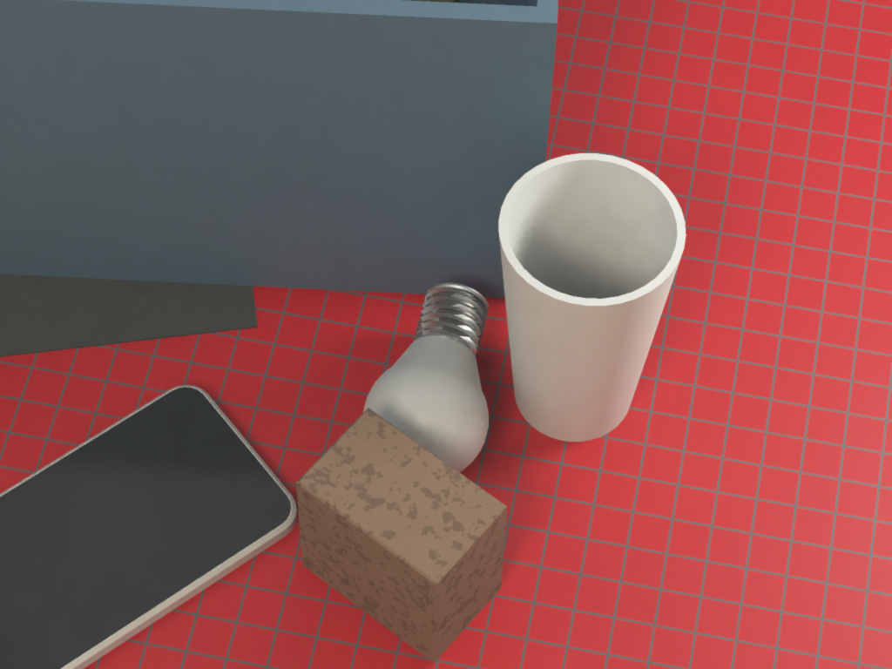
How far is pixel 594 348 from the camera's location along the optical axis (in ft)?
2.695

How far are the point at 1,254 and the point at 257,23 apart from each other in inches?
7.31

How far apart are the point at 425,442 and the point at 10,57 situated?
0.669 ft

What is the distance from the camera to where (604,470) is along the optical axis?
0.885m

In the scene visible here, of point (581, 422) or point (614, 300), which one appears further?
point (581, 422)

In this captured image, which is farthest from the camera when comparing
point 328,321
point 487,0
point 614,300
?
point 487,0

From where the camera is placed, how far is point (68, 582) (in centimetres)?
84.6

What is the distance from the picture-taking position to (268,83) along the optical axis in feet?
2.684

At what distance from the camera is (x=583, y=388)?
0.850 meters

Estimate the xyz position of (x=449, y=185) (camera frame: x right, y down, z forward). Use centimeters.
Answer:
(0.1, -5.6, 86.4)

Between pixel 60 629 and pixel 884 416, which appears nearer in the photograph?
pixel 60 629

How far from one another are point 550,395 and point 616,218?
0.071m

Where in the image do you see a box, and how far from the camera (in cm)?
[401, 534], 79.5 cm

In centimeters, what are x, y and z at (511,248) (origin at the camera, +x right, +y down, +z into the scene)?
(2.3, -3.0, 80.6)

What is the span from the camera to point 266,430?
2.927 feet

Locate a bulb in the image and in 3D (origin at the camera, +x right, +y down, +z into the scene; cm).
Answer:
(440, 378), at (-0.2, 1.6, 85.2)

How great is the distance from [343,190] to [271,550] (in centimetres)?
13.9

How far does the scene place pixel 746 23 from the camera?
1.008m

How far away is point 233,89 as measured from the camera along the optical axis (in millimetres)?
822
